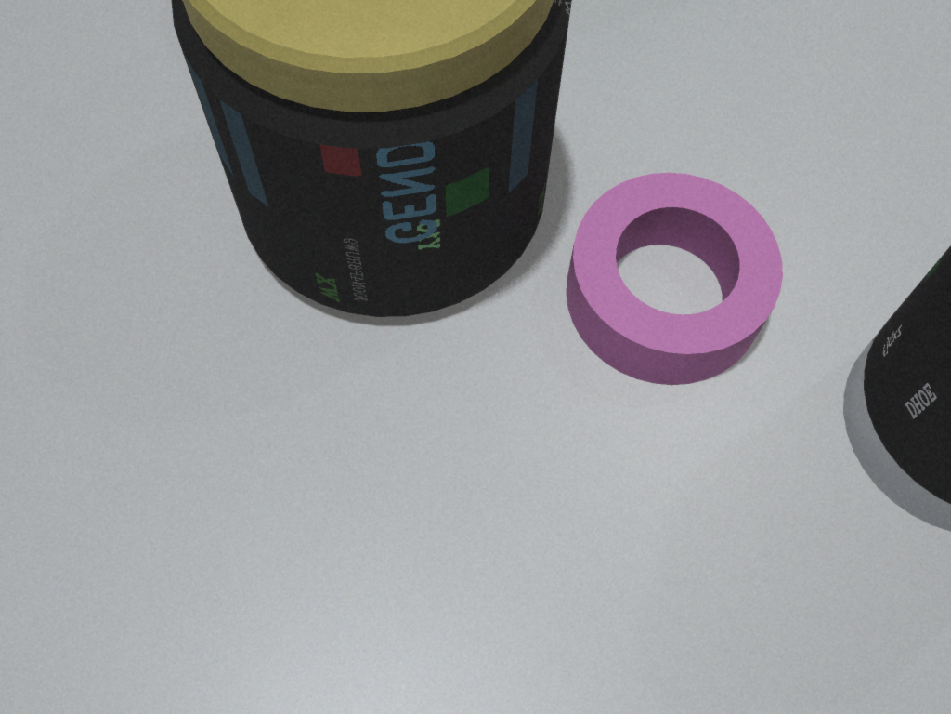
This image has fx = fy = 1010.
If you stretched a string from the surface at [909, 273] straight to the surface at [939, 486], how long would it be (meters)? Reply in plain English.
=> Estimated: 0.072 m.
Roughly how far is the surface at [301, 183] from the surface at [447, 96] in the actual scene (meters)? Reply in plain English.
=> They're about 0.040 m apart.
Which has the larger depth value, the surface at [939, 486] or the surface at [313, 75]? Reply in plain English.
=> The surface at [939, 486], it's more distant.
how far away is the surface at [909, 273] from the camera in this shot
In meters, please. Reply in plain English.
=> About 0.283 m.
